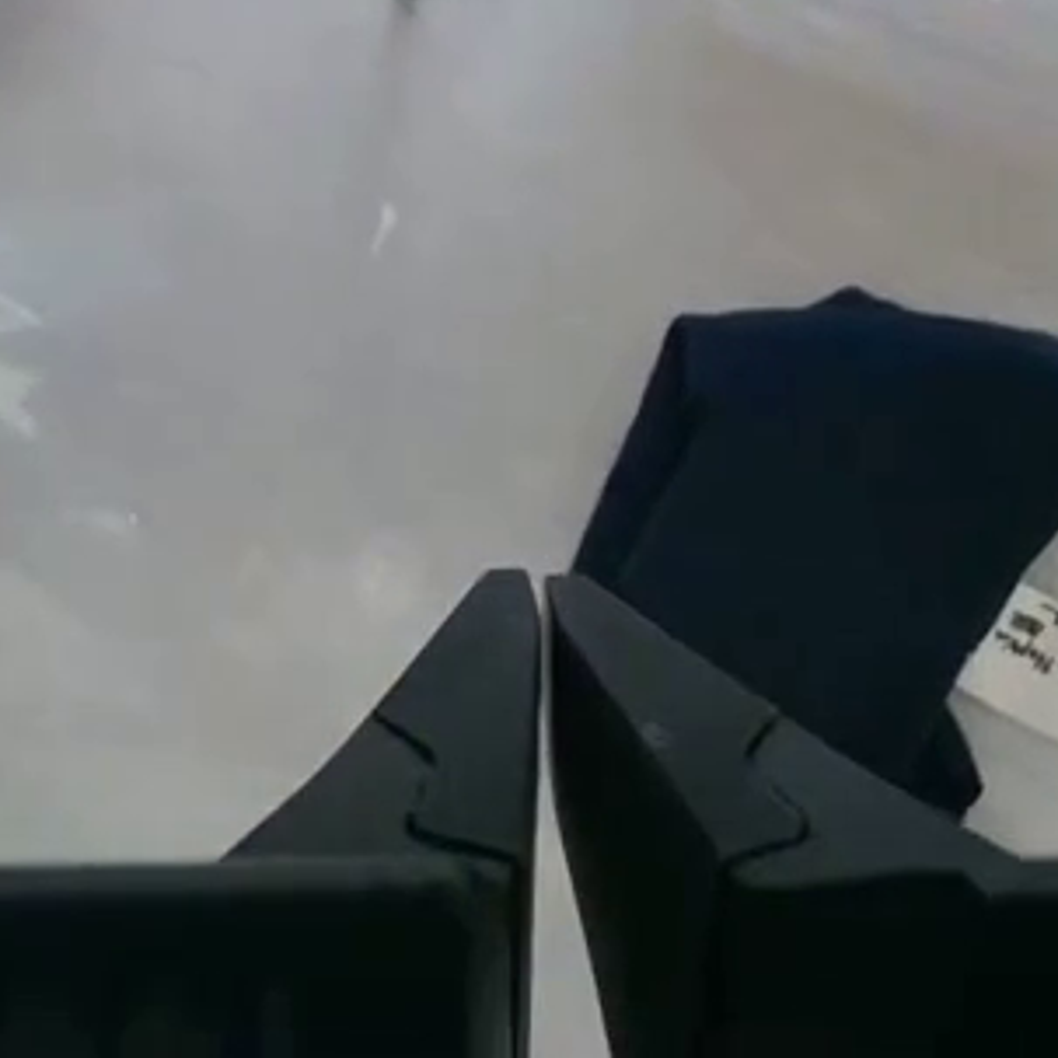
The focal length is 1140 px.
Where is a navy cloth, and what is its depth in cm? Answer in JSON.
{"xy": [867, 445], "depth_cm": 31.1}
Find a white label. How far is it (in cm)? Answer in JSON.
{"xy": [1045, 675], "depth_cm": 31.5}
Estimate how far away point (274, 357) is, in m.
0.43
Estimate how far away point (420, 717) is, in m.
0.07
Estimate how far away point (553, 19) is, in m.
0.44
